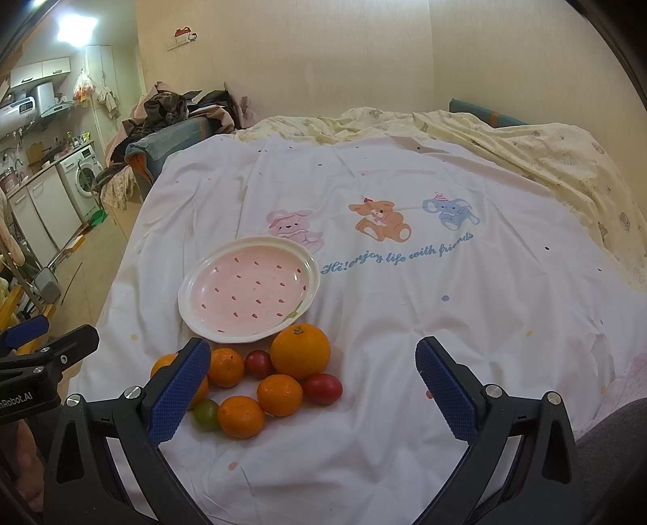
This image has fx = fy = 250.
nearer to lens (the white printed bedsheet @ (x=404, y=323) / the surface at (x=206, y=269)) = white printed bedsheet @ (x=404, y=323)
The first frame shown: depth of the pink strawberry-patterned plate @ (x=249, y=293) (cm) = 34.3
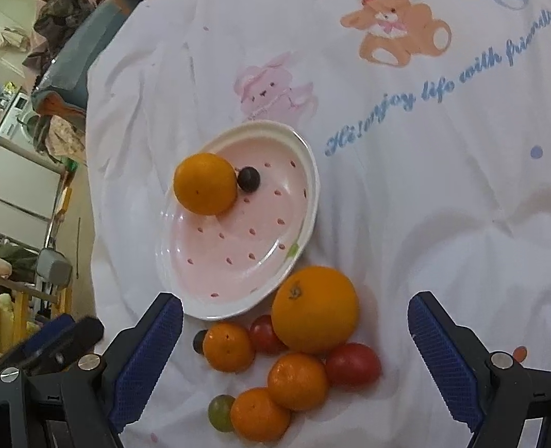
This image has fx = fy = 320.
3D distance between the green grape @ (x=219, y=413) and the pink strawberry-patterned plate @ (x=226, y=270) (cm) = 13.2
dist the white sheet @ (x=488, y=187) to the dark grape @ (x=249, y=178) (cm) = 21.5
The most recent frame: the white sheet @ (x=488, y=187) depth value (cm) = 18.4
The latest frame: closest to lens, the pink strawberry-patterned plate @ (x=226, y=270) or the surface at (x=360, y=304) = surface at (x=360, y=304)
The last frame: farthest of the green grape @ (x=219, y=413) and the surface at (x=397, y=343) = green grape @ (x=219, y=413)
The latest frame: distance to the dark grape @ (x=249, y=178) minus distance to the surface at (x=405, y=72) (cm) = 6.4
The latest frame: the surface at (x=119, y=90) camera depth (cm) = 51.4
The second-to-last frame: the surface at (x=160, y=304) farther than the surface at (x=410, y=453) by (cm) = 14.4
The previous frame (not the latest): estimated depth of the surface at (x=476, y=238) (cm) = 35.7
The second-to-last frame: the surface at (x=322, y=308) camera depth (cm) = 31.2
